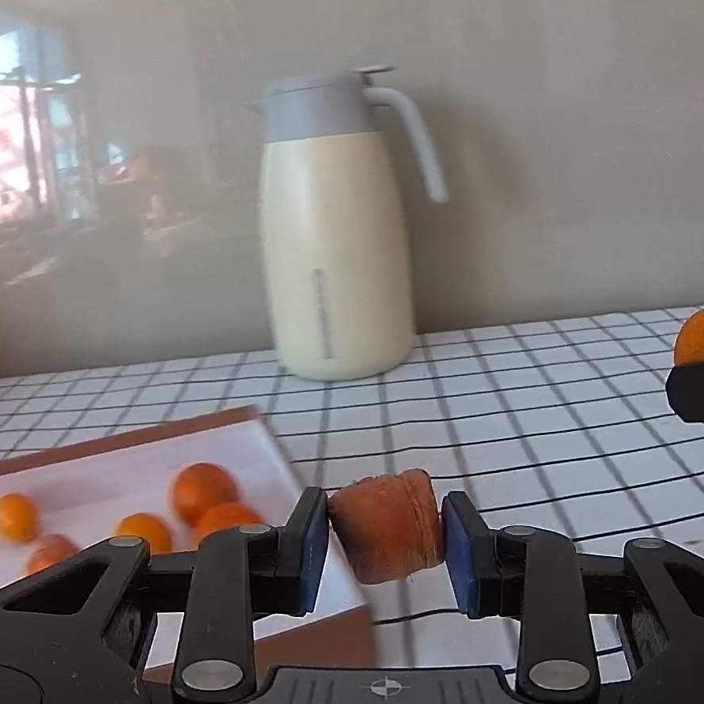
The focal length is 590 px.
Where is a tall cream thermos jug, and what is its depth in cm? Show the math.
Position in the image: (331, 217)
Edge pixels: (344, 71), (365, 375)
Apparent size = √((365 - 344)² + (375 - 71)²) = 305 px
Physical size ≈ 27.1 cm
Distance = focal length × physical size / apparent size = 590 × 27.1 / 305 = 52.4 cm
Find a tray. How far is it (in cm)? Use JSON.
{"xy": [90, 485], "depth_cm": 36.0}
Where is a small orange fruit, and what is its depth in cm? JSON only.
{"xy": [15, 516], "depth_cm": 31.5}
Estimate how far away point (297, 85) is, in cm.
46.0
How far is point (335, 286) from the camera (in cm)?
50.5
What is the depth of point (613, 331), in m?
0.596
